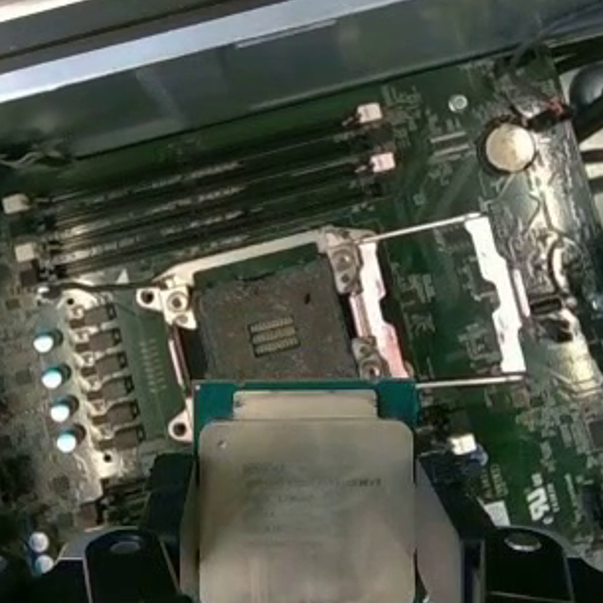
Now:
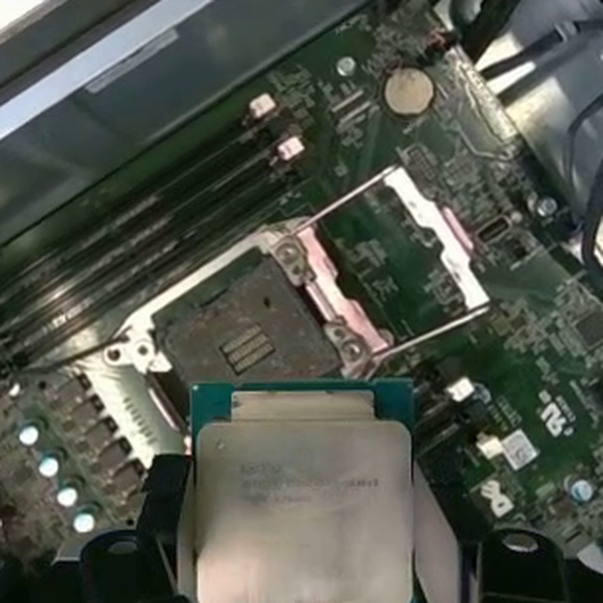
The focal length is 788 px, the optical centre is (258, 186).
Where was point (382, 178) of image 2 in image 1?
[464, 221]
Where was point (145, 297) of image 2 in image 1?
[194, 253]
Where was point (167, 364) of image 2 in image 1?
[193, 323]
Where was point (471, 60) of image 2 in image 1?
[576, 139]
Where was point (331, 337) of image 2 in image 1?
[355, 352]
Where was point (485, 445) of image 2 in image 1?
hidden
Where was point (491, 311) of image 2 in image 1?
[517, 381]
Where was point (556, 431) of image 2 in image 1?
[536, 516]
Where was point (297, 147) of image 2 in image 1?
[389, 163]
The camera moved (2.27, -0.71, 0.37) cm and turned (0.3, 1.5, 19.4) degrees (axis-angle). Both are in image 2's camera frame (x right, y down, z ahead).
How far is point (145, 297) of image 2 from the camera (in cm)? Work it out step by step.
Match in image 1: (194, 253)
Lens distortion: small
With the camera's turn undone = (194, 253) rotated by (-0.3, -1.5, -19.4) degrees = (200, 278)
Shift in x = 200 - 145 = 55 px
Pixels from centre = 200 - 258 = -58 px
Depth = (focal length * move right - pixels from centre * move ahead) / shift = (788 * 2.27 - (-58) * 0.37) / 55 = (1788.76 - (-21.46)) / 55 = 1810.22 / 55 = 32.9 cm
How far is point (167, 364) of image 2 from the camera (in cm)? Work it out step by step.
Match in image 1: (193, 323)
Lens distortion: small
With the camera's turn undone = (193, 323) rotated by (-0.3, -1.5, -19.4) degrees = (223, 345)
Shift in x = 223 - 167 = 56 px
Pixels from centre = 223 - 258 = -35 px
Depth = (focal length * move right - pixels from centre * move ahead) / shift = (788 * 2.27 - (-35) * 0.37) / 56 = (1788.76 - (-12.95)) / 56 = 1801.71 / 56 = 32.2 cm
